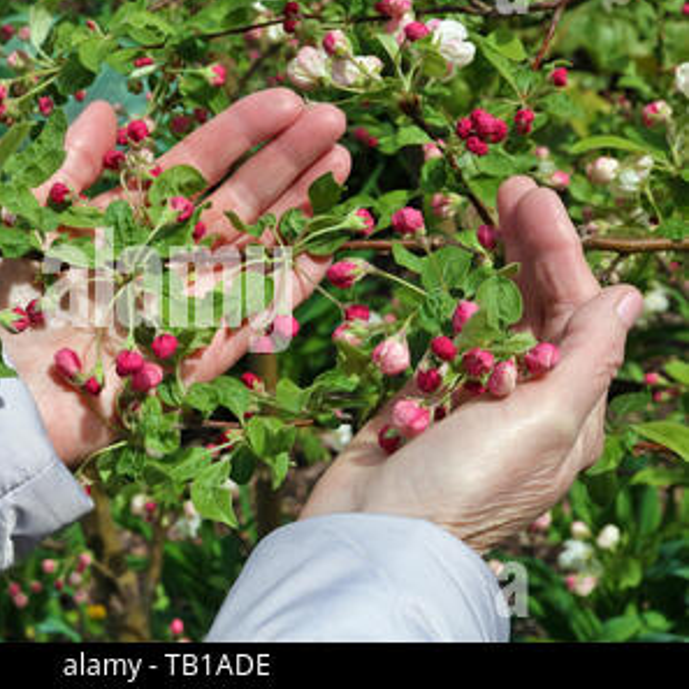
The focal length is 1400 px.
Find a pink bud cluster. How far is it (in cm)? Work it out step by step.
Pixel: (451, 376)
Edge pixels: (379, 432), (553, 344)
Size in the image = √((553 - 379)² + (432 - 344)²) = 195 px
True size ≈ 9.0 cm
Depth = focal length · true size / size in the image = 1400 · 9.0 / 195 = 64.6 cm
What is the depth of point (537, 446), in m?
0.657
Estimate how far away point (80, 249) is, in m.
0.632
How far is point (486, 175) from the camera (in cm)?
72.8
